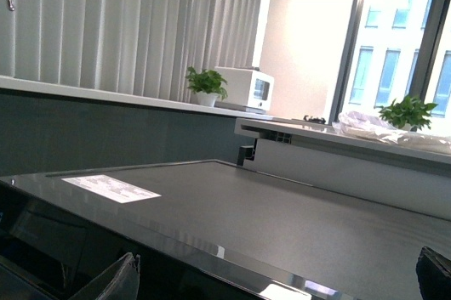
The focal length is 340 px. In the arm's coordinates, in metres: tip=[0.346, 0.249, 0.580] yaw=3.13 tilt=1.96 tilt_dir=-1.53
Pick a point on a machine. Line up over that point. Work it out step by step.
Machine: at (309, 222)
Going straight down, the gripper lands: below the picture
Gap right in the picture ≈ 0.105 m
Gap up in the picture ≈ 0.387 m
Picture right, in the arm's axes = (cos(yaw), sin(yaw)) = (cos(3.13), sin(3.13)) = (-1.000, 0.012)
Picture up, in the arm's axes = (-sin(yaw), cos(yaw)) = (-0.012, -1.000)
Move = gap right · picture right + gap up · picture up = 0.105 · (-1.000, 0.012) + 0.387 · (-0.012, -1.000) = (-0.110, -0.386) m
Goal = tip + move = (0.346, 0.249) + (-0.110, -0.386) = (0.236, -0.137) m
Length of the move = √((-0.110)² + (-0.386)²) = 0.401 m
Lined up already (within 0.02 m)? 0.401 ≥ 0.02, so no
